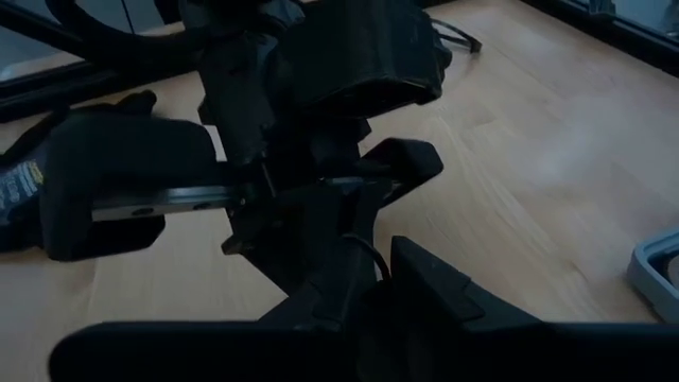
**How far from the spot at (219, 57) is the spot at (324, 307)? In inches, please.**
5.2 in.

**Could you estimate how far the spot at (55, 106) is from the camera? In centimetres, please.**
40.3 cm.

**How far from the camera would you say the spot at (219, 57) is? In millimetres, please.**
154 mm.

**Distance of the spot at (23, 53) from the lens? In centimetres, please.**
51.9 cm.

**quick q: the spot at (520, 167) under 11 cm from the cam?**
No.

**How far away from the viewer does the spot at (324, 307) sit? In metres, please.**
0.063 m.

